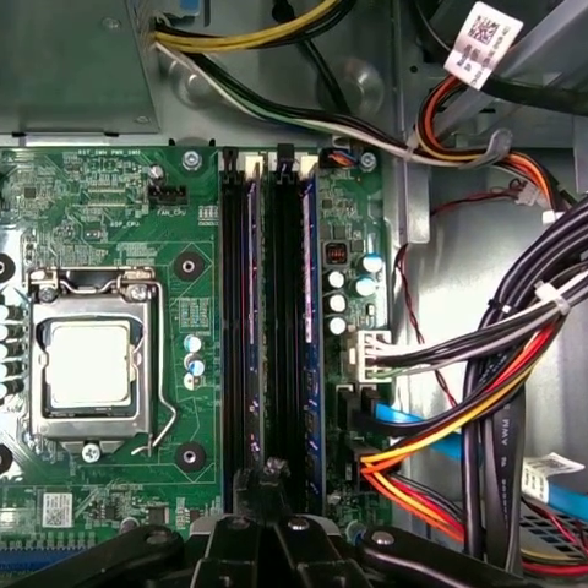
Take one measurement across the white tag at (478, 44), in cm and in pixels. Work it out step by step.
Actual size ≈ 1.3 cm
Edge pixels: (459, 33), (501, 57)
Apparent size = √((501 − 459)² + (57 − 33)²) = 48 px
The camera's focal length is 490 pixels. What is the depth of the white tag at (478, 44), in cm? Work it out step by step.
Distance = focal length × actual size / apparent size = 490 × 1.3 / 48 = 13.3 cm
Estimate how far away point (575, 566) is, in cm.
14.0
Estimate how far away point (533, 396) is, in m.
0.22
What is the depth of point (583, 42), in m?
0.12
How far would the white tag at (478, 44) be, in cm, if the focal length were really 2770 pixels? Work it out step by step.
Distance = focal length × actual size / apparent size = 2770 × 1.3 / 48 = 75.0 cm
